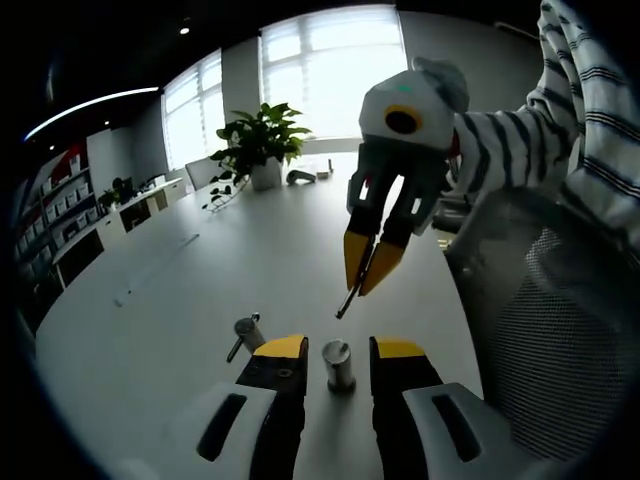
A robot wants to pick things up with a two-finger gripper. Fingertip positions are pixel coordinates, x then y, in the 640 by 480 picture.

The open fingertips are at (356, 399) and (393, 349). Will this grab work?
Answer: No

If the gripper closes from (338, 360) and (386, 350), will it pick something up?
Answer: No

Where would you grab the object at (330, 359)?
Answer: [[312, 372], [365, 366]]

